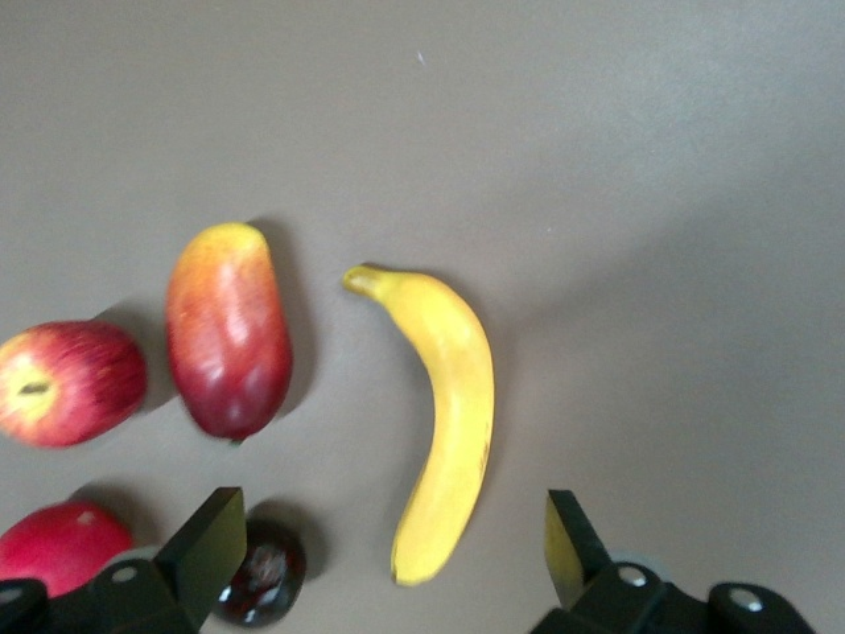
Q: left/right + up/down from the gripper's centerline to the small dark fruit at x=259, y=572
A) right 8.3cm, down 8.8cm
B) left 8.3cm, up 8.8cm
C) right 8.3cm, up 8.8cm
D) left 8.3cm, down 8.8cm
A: D) left 8.3cm, down 8.8cm
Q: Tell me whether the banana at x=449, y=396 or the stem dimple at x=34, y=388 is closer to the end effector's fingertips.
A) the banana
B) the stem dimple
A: A) the banana
